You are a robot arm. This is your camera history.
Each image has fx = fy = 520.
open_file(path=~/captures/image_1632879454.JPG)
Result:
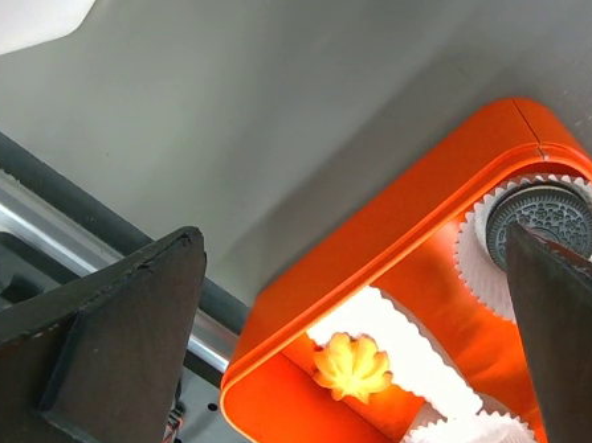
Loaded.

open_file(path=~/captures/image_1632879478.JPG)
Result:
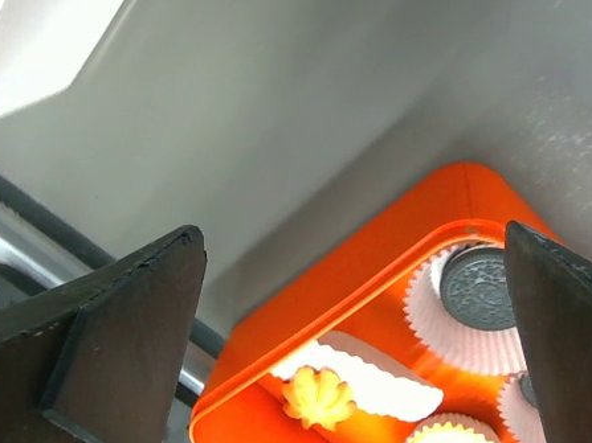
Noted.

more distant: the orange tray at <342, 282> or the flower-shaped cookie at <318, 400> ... the flower-shaped cookie
